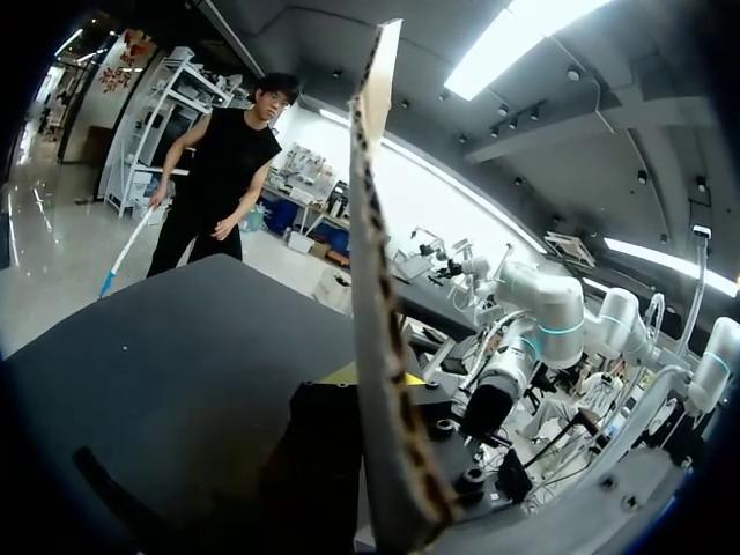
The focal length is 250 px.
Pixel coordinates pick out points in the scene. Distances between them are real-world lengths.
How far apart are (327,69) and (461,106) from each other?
2662 millimetres

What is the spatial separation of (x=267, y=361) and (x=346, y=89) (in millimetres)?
4964

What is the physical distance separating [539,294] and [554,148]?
3.552 m

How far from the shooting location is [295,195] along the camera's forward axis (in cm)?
406.8

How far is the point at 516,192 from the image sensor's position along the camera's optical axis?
4.356 metres

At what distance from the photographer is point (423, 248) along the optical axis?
84.84 inches

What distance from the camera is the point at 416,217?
4815 mm

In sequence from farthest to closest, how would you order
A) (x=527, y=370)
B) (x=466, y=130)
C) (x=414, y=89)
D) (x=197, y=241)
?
(x=466, y=130), (x=414, y=89), (x=197, y=241), (x=527, y=370)

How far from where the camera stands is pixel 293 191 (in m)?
4.081

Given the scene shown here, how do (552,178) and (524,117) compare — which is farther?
(552,178)

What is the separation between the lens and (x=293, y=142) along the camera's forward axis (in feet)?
14.102

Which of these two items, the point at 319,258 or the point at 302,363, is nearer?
the point at 302,363

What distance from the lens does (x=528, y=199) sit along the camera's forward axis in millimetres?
4388

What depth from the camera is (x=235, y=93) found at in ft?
7.789

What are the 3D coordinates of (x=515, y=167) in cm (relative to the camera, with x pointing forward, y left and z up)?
(382.1, -276.3, 201.5)

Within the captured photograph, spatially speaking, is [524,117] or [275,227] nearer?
[524,117]

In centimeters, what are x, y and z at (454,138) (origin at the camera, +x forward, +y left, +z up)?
(406.6, -161.8, 260.1)

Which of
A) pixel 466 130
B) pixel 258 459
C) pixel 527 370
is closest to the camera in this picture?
pixel 258 459

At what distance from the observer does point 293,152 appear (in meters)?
4.332

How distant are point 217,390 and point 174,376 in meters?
0.068

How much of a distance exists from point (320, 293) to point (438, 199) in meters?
3.395

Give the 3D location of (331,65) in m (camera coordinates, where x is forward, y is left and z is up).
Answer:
(3.261, 0.751, 3.798)

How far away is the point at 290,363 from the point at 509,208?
5.284 metres
